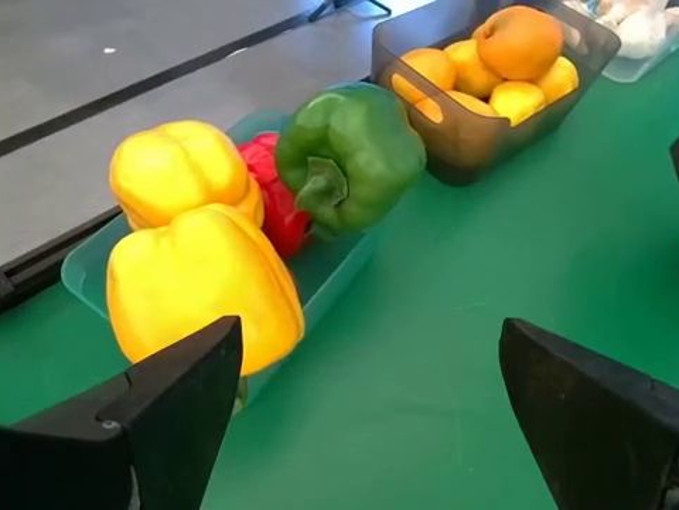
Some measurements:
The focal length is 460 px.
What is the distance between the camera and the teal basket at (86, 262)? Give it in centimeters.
25.3 cm
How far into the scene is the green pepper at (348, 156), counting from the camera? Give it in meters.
0.232 m
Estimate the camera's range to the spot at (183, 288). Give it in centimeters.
17.6 cm
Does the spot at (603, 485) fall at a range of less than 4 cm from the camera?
Nope
